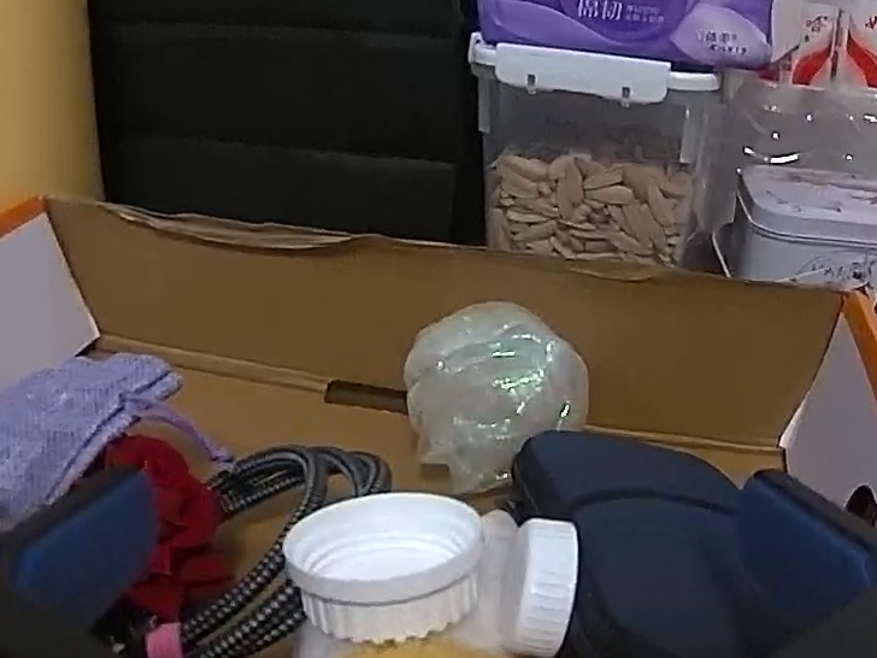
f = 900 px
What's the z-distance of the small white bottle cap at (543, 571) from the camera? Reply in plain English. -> The range from the camera to the small white bottle cap at (543, 571) is 0.17 m.
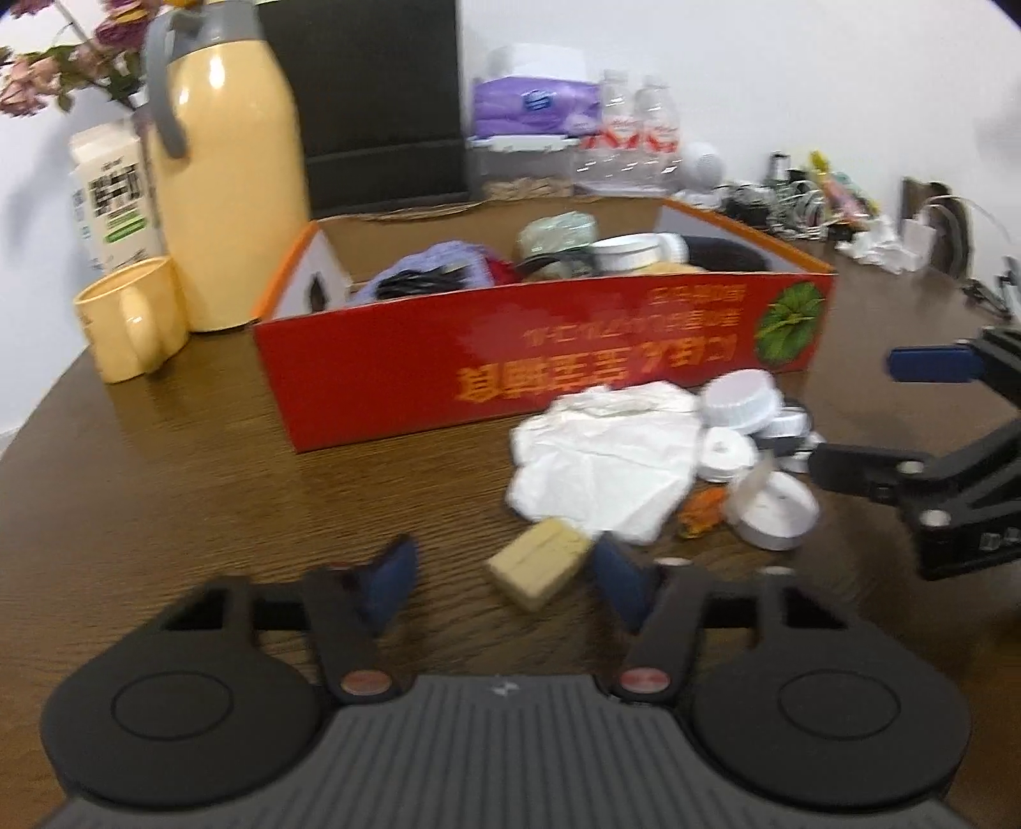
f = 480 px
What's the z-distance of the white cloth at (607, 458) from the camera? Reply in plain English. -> The range from the camera to the white cloth at (607, 458) is 0.20 m.
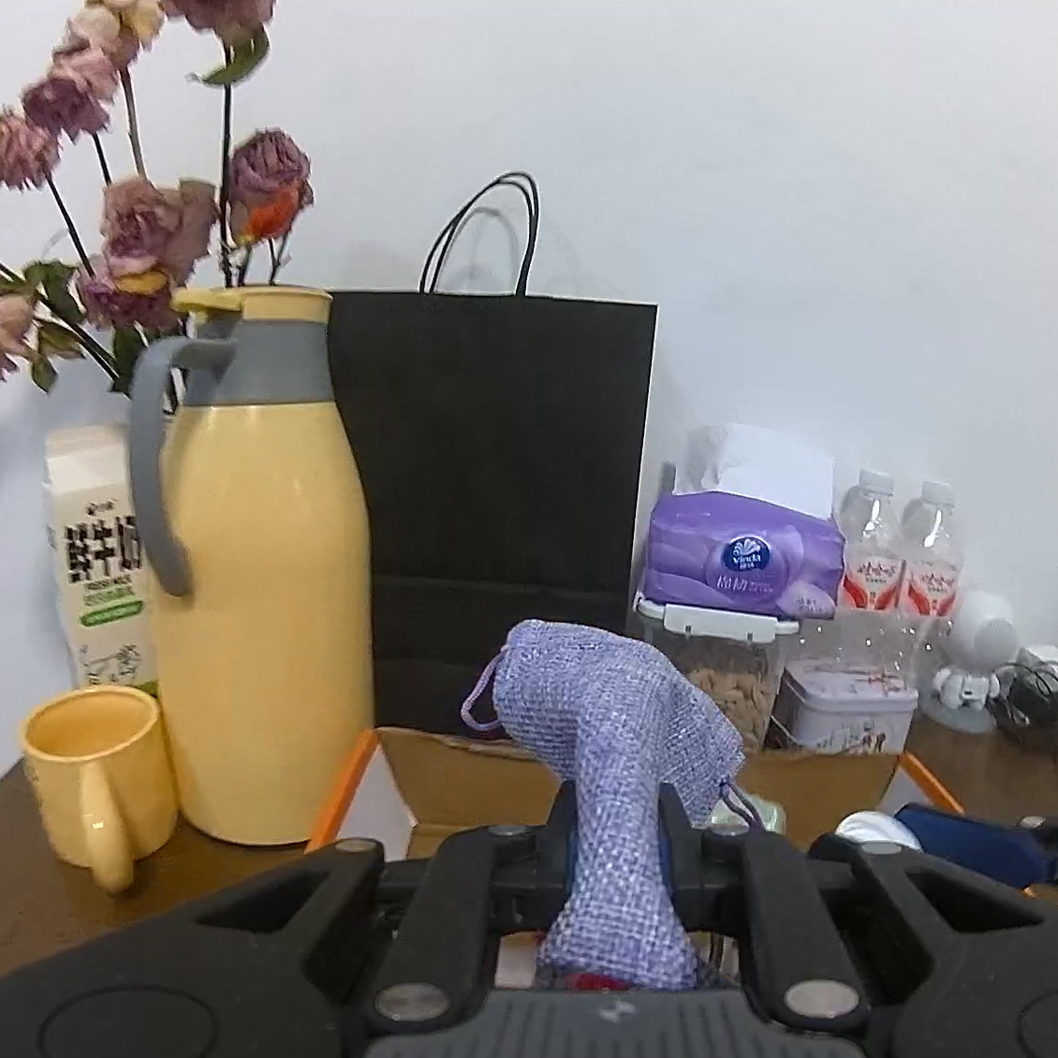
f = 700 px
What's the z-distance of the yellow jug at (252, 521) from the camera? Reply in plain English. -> The range from the camera to the yellow jug at (252, 521) is 0.32 m.
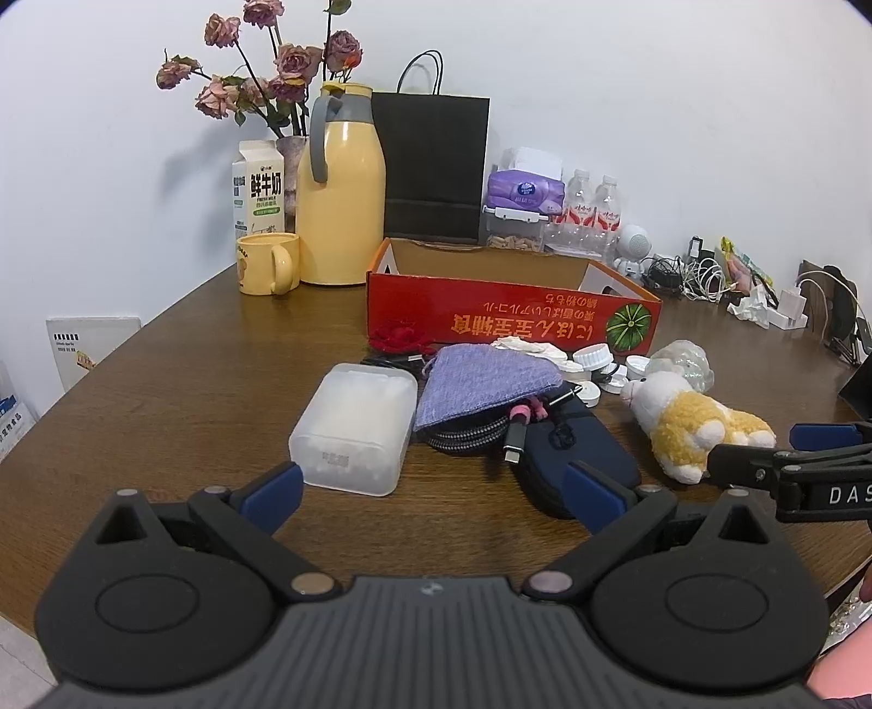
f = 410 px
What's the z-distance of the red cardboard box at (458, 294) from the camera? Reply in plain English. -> The range from the camera to the red cardboard box at (458, 294) is 0.40 m.
